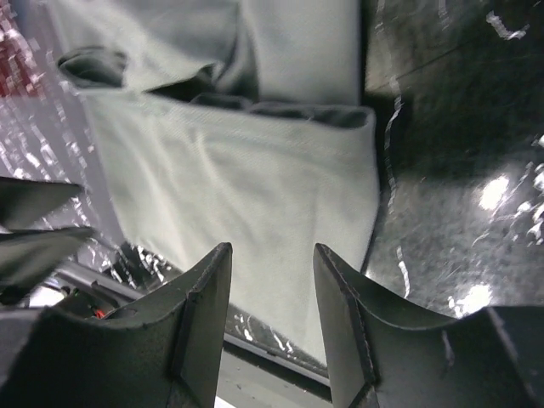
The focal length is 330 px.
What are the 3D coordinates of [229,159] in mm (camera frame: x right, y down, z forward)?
(-28, -29, 198)

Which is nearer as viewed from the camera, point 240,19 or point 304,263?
point 240,19

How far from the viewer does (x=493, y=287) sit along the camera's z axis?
165 millimetres

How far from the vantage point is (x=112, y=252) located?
0.418 m

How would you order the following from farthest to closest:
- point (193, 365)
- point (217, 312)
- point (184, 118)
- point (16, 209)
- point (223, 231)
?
point (16, 209)
point (223, 231)
point (184, 118)
point (217, 312)
point (193, 365)

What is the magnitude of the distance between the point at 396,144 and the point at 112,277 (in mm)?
439

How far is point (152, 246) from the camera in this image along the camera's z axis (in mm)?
328

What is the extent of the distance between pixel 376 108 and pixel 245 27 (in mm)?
75

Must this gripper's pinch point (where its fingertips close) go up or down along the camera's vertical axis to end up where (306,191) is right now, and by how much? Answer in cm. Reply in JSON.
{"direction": "up", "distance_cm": 2.8}

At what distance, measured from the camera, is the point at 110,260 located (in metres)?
0.439

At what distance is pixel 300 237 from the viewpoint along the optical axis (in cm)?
19.3

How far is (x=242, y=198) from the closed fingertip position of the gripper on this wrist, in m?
0.064

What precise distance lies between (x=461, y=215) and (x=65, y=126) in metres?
0.352

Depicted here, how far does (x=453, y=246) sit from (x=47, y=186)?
33.0cm

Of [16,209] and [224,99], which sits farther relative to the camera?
[16,209]

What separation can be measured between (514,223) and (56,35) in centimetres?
33.4

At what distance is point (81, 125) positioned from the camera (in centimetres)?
30.9

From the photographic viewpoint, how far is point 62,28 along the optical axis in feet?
0.827

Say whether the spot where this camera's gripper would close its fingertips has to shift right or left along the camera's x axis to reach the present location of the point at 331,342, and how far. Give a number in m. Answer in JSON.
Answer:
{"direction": "right", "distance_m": 0.020}

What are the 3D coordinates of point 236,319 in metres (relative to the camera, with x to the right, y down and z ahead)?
(-0.038, 0.110, 0.327)

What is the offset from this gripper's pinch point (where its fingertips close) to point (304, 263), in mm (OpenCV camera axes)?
(19, 14, 50)

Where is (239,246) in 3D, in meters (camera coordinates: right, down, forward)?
(-0.024, 0.026, 0.225)

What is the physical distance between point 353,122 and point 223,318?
0.331 feet

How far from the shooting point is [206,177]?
0.712 feet

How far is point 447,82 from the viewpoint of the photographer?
133mm

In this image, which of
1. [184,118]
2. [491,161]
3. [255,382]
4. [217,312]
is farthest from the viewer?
[255,382]

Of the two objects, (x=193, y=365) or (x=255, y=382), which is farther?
(x=255, y=382)
